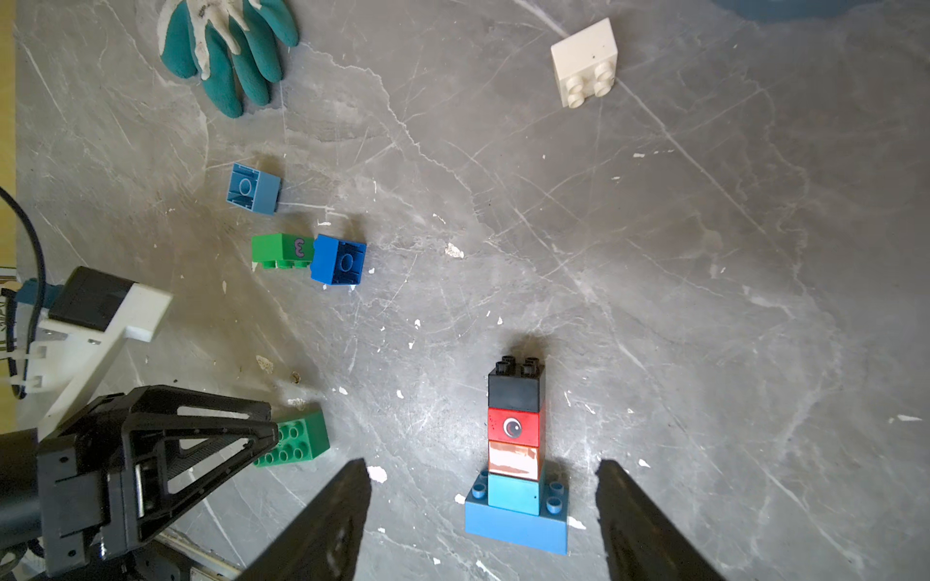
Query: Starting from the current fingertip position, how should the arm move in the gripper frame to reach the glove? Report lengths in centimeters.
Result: Left 23.8 cm, up 15.2 cm, forward 28.0 cm
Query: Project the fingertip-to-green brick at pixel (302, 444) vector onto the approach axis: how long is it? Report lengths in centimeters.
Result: 12.1 cm
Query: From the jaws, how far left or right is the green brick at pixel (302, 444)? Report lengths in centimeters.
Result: Left 14.2 cm
